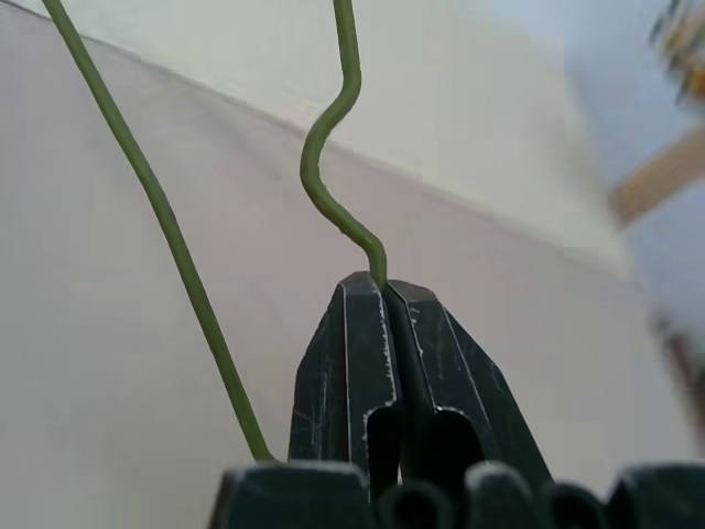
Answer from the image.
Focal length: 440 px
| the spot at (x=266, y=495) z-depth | 4.7 centimeters |
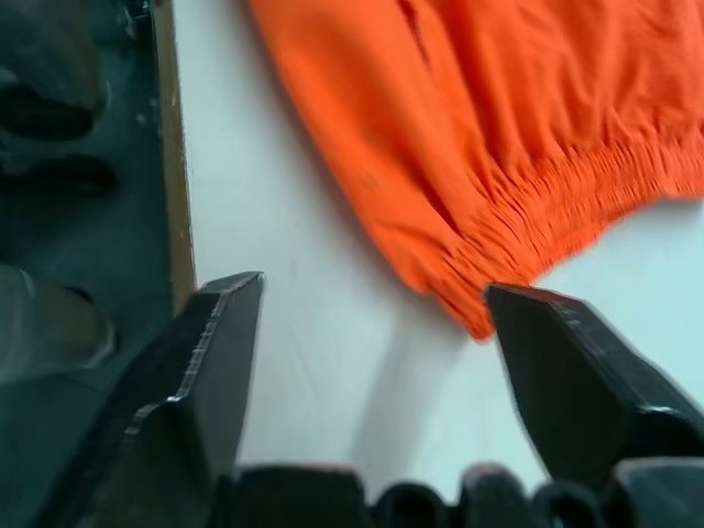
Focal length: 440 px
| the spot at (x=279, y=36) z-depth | 14.3 centimeters |
